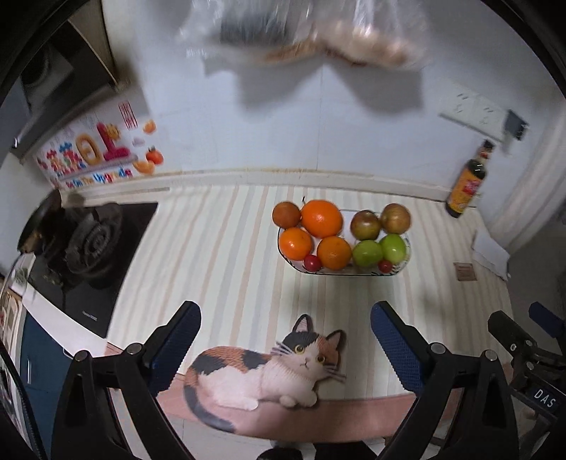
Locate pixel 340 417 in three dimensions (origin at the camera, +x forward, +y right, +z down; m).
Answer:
(0.251, 0.089, 0.283)

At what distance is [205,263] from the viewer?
425 millimetres

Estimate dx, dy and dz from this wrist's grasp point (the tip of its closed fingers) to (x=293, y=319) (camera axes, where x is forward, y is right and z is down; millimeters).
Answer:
(226, 16, 101)

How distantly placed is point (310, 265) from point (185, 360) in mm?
284

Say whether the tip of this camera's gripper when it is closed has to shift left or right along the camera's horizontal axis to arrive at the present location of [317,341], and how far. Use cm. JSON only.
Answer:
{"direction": "right", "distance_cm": 5.6}

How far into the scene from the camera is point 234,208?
20.01 inches

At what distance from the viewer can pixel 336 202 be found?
1.656 feet

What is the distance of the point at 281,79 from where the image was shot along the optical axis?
0.33 metres

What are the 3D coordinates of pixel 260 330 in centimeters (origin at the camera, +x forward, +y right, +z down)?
(34.7, -4.0, 15.4)

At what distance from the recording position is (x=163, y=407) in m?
0.26

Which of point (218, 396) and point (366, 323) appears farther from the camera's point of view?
point (366, 323)

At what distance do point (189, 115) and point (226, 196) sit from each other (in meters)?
0.23

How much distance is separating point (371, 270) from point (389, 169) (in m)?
0.27

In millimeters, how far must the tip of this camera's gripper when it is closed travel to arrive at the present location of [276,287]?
267

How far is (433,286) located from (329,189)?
340 mm

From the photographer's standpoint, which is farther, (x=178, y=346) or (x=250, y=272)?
(x=250, y=272)

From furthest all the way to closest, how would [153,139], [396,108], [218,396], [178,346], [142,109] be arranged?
[153,139], [142,109], [396,108], [218,396], [178,346]

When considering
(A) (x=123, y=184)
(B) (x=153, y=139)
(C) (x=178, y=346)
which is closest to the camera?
(C) (x=178, y=346)

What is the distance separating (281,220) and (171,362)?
339 millimetres

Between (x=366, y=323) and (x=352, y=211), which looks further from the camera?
(x=352, y=211)

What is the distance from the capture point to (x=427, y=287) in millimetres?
369

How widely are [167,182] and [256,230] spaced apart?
33.2cm

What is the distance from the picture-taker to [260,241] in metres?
0.45

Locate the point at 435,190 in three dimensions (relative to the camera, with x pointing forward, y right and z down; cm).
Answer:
(48.1, 41.6, -13.8)

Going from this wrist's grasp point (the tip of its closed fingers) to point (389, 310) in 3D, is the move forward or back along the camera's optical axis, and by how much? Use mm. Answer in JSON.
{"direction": "back", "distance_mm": 34}

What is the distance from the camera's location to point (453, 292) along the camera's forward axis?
0.35m

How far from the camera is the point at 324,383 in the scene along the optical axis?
0.29 m
